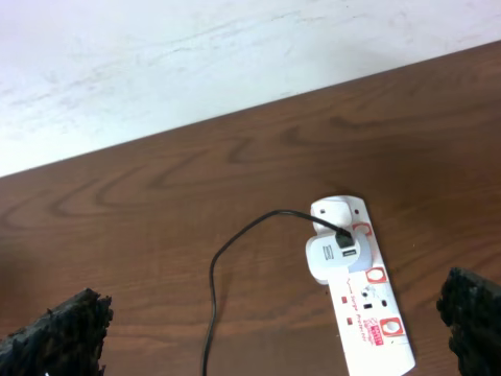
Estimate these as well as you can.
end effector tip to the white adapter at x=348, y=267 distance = 10.8 inches.
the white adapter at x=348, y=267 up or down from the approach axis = Down.
